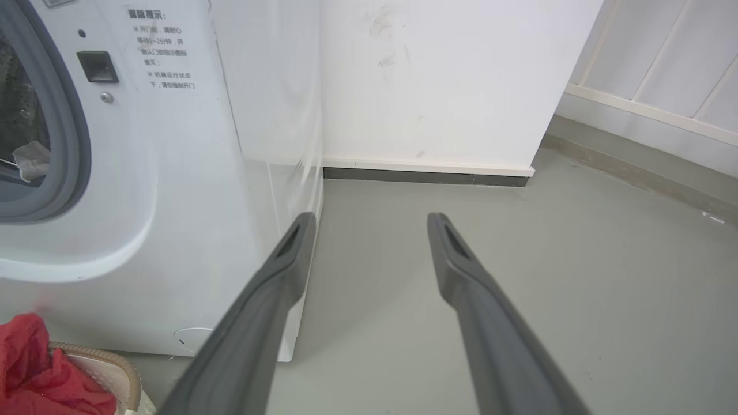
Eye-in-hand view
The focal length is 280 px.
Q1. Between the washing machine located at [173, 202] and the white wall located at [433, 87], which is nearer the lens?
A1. washing machine

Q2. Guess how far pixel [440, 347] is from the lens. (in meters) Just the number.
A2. 0.541

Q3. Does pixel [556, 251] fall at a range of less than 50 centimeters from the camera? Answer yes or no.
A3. no

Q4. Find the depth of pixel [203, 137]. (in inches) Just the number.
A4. 8.5

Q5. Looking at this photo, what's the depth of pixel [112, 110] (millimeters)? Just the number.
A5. 224

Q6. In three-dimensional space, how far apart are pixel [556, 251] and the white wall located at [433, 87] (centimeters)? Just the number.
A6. 56.3

